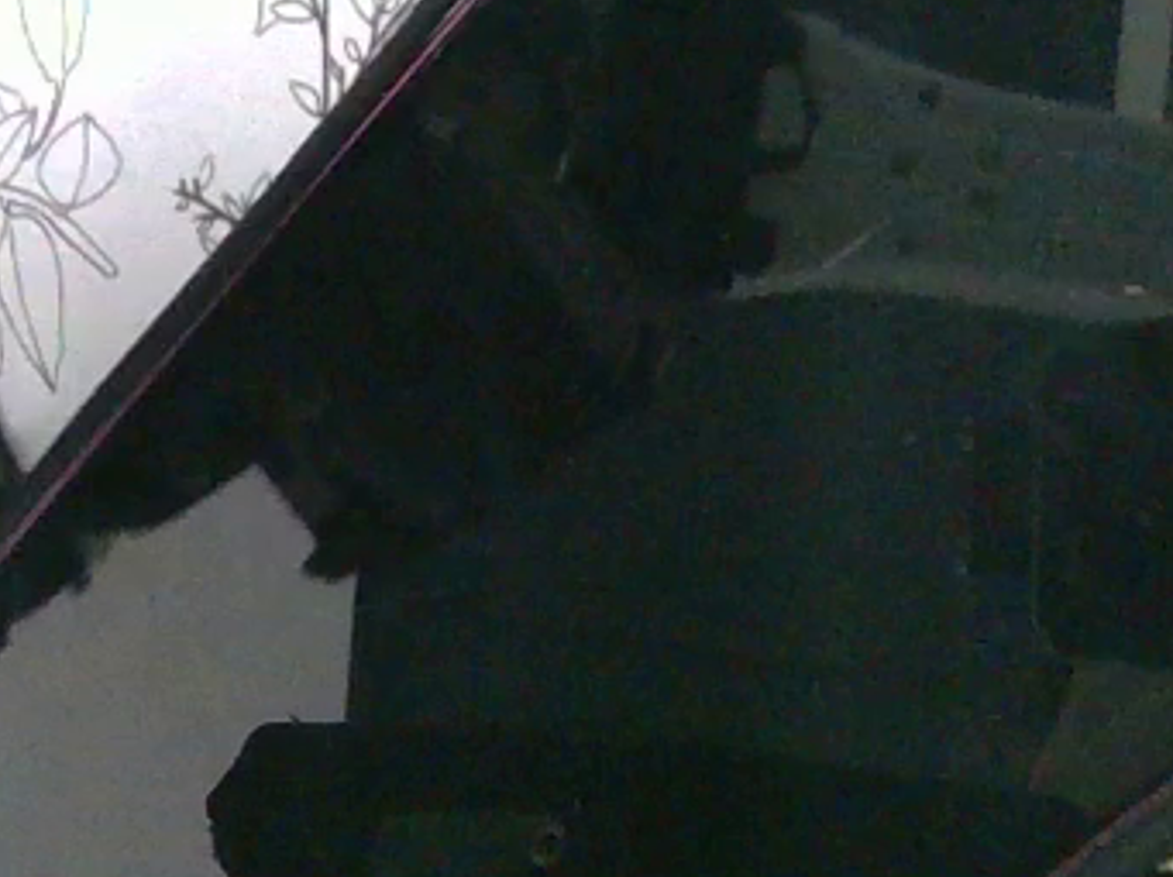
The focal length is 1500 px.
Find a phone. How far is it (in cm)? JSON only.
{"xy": [1009, 239], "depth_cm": 9.5}
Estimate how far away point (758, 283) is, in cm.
10.2
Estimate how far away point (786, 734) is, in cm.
9.9
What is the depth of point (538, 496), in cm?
10.8
